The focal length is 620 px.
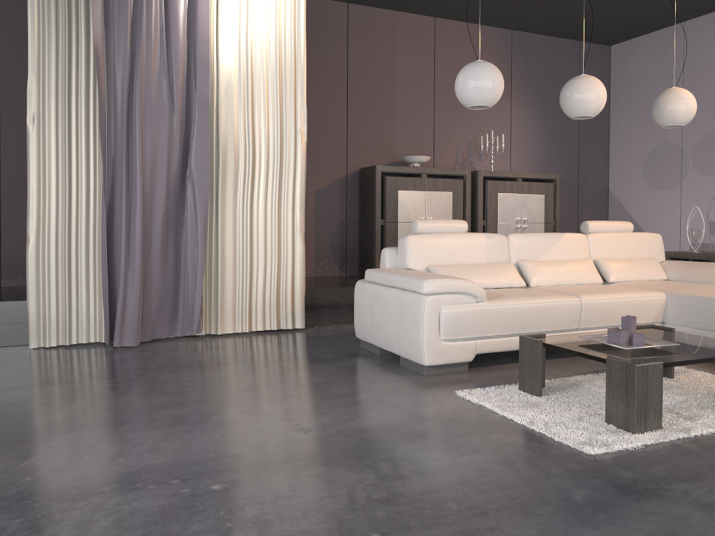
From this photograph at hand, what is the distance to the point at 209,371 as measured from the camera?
3429 millimetres

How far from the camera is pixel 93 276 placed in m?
4.16

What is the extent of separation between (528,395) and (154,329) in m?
2.57

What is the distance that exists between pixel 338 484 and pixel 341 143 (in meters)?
4.49

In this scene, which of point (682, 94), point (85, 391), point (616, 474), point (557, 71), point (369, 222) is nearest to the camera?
point (616, 474)

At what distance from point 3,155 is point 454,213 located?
13.1ft

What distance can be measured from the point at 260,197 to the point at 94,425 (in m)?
2.38

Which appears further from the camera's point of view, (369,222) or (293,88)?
(369,222)

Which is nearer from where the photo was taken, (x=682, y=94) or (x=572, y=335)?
(x=572, y=335)

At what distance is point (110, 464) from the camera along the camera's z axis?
2.11m

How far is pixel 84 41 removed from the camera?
409 centimetres

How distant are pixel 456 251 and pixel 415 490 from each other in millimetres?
2392

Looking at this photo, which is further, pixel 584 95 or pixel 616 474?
pixel 584 95

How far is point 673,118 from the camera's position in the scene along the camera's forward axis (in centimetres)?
451

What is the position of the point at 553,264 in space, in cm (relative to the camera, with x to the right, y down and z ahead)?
(138, 19, 437)

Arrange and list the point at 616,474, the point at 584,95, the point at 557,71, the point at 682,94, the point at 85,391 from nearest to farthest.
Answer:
1. the point at 616,474
2. the point at 85,391
3. the point at 584,95
4. the point at 682,94
5. the point at 557,71

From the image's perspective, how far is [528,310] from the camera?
3559 millimetres

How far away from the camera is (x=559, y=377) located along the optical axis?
3.35m

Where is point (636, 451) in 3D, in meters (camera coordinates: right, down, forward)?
(1.02, 0.78, 2.26)

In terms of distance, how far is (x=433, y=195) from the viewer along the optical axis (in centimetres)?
608

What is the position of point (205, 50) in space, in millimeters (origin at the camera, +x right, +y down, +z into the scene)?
(-1048, -1289, 4266)

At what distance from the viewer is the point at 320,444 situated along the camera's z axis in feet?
7.57

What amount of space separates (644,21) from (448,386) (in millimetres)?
5321
